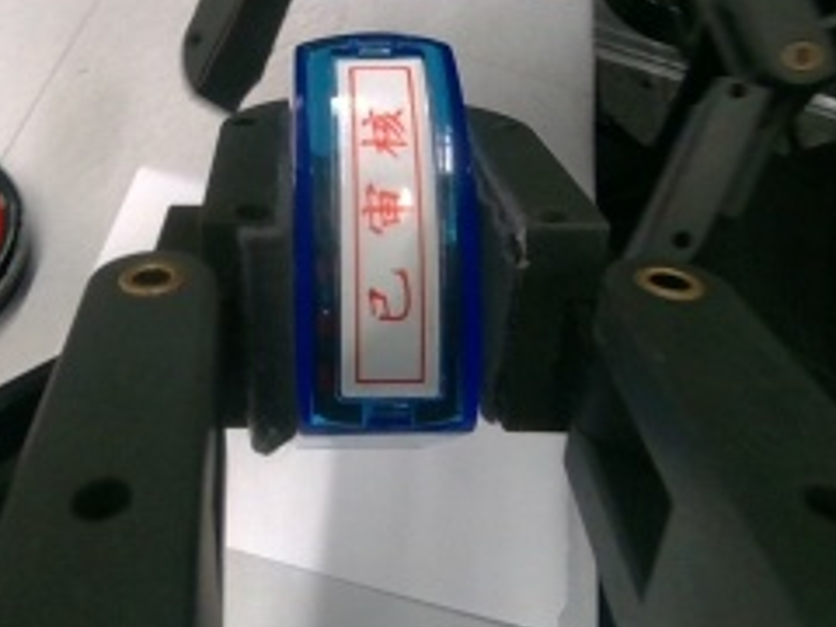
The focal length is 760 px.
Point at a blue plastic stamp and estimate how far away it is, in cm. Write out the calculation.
Location: (384, 189)
Endpoints: (385, 36), (390, 429)
Size in the image = sqrt((390 - 385)^2 + (429 - 36)^2) = 393 px
True size: about 5.4 cm
Depth = focal length * true size / size in the image = 760 * 5.4 / 393 = 10.4 cm
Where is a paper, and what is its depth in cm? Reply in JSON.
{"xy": [433, 524], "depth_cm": 20.1}
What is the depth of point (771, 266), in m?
0.281
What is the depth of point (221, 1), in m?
0.154
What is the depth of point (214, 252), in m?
0.088
